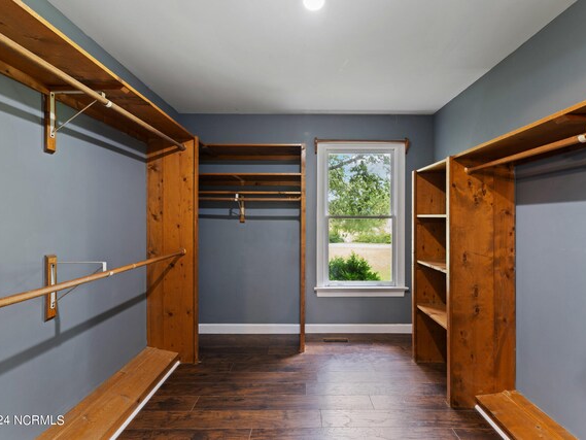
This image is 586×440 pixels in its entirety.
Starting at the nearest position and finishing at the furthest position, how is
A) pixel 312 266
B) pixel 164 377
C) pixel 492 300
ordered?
pixel 492 300 < pixel 164 377 < pixel 312 266

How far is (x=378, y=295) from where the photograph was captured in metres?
3.28

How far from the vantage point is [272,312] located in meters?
3.30

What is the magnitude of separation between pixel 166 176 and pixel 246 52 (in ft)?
4.05

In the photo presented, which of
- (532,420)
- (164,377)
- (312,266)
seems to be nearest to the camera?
(532,420)

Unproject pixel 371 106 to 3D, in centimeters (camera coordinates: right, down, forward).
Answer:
(80, -115, 304)

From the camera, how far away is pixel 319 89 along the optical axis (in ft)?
8.71

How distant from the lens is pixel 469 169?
6.51 ft

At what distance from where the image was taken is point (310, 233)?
330 cm

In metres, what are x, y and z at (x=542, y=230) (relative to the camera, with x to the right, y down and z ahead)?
(1.50, 0.06, 1.77)

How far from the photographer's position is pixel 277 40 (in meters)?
1.94

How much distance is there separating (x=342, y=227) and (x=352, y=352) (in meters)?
1.28

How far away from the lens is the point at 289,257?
10.8ft

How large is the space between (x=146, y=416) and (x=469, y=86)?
3.48m

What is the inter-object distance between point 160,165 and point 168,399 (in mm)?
1816

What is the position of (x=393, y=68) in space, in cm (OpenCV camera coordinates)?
(77, -115, 227)

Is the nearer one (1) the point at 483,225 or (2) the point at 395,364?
(1) the point at 483,225

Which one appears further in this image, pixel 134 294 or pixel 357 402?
pixel 134 294

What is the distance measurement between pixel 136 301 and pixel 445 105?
3.36m

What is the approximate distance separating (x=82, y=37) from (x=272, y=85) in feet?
4.32

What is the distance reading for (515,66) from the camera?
1987mm

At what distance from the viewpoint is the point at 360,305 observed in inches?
130

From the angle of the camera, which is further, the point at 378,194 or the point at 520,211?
the point at 378,194
